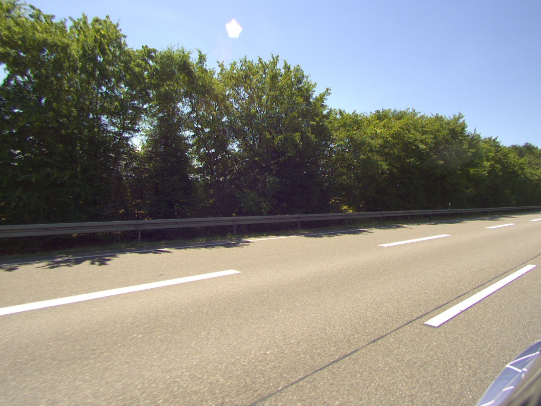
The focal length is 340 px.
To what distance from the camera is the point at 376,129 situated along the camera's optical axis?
77.9ft

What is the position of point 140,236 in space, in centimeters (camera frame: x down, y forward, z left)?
(125, 1262, 499)

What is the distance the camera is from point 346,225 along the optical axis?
1840 cm

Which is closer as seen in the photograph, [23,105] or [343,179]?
[23,105]

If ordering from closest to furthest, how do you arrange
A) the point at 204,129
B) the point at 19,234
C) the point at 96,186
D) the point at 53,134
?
the point at 19,234
the point at 53,134
the point at 96,186
the point at 204,129

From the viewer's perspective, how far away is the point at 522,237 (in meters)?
14.0

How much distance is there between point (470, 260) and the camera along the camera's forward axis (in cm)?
863

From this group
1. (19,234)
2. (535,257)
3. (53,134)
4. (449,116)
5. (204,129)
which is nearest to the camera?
(19,234)

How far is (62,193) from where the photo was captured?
1028cm

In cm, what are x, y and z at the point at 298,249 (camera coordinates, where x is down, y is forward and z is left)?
(130, 980, -78)

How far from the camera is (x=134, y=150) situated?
14173 mm

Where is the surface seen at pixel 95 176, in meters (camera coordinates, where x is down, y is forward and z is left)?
(-0.92, 11.59, 6.24)

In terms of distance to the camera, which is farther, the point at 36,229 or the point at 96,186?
the point at 96,186

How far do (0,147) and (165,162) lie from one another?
5.56 m

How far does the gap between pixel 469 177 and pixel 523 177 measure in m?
20.0

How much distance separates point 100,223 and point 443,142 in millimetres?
30327

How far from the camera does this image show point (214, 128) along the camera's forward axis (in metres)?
16.3

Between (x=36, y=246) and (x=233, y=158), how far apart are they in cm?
954

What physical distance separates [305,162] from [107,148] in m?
11.7

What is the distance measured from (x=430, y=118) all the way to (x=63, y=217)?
31.1 metres

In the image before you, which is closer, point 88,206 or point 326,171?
point 88,206

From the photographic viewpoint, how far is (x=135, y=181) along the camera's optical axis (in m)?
12.4

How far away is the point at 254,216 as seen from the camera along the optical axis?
46.3 feet
